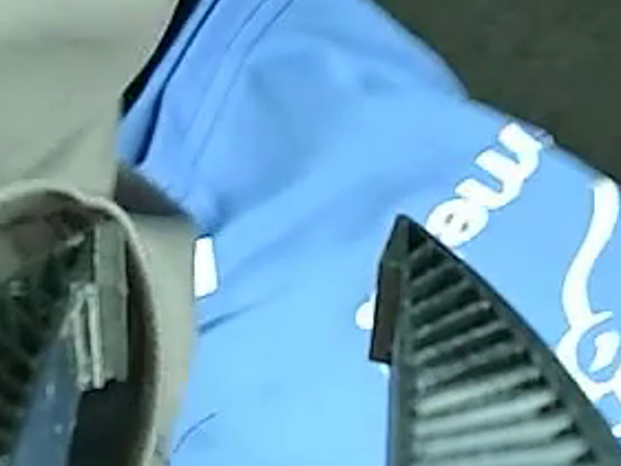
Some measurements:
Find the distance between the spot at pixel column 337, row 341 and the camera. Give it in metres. 0.26 m.
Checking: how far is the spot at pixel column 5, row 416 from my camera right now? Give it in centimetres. 10 cm.
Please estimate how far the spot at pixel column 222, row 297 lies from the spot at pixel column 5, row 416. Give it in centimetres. 16 cm.
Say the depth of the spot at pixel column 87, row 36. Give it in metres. 0.17 m.
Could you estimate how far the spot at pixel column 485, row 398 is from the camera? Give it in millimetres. 101 mm.
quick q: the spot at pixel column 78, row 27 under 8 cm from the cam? No.
